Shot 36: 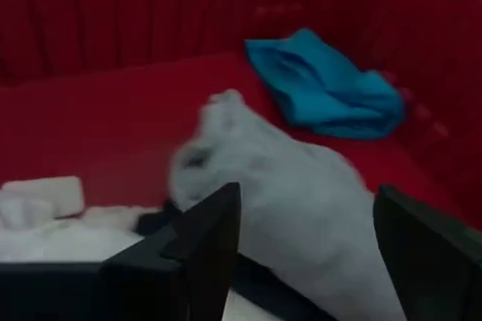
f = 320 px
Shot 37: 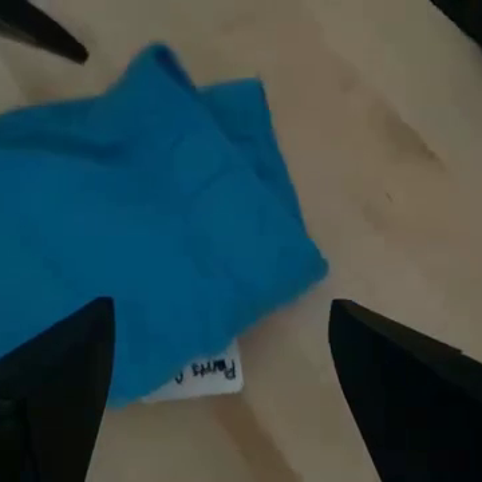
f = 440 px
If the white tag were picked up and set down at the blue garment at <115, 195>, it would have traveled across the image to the left.
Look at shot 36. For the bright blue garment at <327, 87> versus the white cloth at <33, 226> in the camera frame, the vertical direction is up.
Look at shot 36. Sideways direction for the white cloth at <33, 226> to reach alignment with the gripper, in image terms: right.
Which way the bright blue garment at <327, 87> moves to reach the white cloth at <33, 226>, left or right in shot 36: left.
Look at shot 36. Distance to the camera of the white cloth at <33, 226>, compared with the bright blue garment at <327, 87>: closer.
